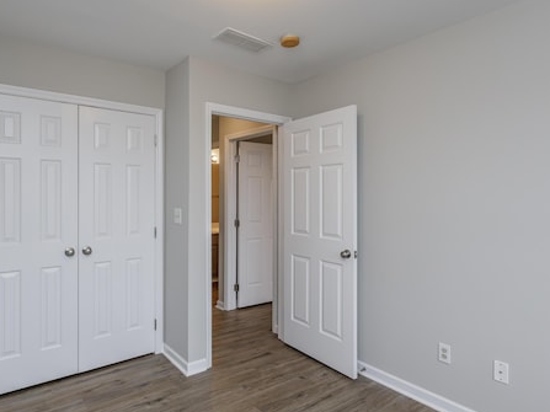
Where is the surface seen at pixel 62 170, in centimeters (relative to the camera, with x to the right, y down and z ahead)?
(-154, -26, 256)

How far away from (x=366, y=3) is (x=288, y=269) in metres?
2.13

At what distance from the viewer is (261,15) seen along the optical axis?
218 cm

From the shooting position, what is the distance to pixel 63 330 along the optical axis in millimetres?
2611

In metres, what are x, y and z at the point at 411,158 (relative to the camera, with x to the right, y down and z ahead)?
(0.92, -0.33, 2.59)

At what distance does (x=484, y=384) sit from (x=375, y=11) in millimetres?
2252

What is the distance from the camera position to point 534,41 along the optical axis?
2.05 m

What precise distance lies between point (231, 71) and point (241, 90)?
0.17m

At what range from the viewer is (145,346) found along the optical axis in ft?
9.94

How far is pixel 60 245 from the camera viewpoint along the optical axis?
2580 mm

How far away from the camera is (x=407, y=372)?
2.63m

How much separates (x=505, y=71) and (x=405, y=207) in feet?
3.19

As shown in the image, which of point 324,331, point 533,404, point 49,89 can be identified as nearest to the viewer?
point 533,404

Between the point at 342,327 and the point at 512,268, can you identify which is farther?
the point at 342,327

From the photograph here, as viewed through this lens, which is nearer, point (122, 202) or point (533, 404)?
point (533, 404)

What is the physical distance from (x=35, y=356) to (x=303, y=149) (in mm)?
2516

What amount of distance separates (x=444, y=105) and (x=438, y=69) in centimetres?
24

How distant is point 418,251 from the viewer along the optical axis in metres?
2.56

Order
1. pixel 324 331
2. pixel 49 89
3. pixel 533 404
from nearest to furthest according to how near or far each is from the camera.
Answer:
pixel 533 404, pixel 49 89, pixel 324 331

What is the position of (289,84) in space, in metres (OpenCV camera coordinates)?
(0.13, -1.14, 3.45)

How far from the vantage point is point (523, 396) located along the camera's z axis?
211cm

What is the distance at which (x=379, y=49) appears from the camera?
272cm
